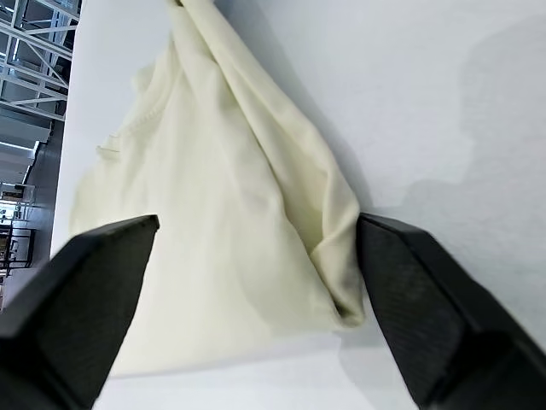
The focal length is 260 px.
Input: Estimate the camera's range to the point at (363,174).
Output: About 9.6 centimeters from the camera.
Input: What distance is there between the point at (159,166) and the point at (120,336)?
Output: Looks like 13.3 centimeters.
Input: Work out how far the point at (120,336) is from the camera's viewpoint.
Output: Somewhere near 7.5 centimeters.
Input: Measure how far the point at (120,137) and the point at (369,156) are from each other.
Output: It comes to 22.7 centimeters.
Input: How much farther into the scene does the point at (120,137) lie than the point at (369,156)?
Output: It's 13.6 centimeters farther away.
